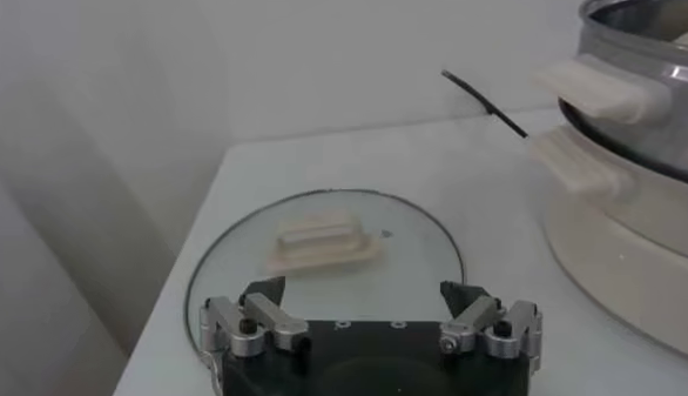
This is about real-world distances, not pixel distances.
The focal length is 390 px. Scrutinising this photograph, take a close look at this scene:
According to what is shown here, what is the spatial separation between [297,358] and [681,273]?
27.1cm

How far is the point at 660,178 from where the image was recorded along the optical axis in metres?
0.240

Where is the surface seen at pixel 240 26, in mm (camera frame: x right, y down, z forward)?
(-151, -248, 554)

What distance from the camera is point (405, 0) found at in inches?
21.46

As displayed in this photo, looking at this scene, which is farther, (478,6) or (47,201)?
(47,201)

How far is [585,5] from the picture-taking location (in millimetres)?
312

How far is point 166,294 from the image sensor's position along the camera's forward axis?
405 millimetres

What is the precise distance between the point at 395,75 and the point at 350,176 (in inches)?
7.51

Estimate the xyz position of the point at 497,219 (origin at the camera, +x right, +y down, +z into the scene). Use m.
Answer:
(0.173, 0.024, 0.436)

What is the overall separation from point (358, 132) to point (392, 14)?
0.616ft

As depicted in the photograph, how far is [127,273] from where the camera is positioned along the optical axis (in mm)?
817

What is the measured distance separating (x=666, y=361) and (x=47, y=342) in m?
0.757

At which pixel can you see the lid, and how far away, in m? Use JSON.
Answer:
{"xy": [324, 252], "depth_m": 0.369}

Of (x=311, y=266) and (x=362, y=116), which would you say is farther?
(x=362, y=116)

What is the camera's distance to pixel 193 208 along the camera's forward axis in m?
0.729

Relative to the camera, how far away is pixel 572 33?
586 millimetres

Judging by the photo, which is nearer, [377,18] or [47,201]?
[377,18]

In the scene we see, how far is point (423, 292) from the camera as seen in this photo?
1.185 ft
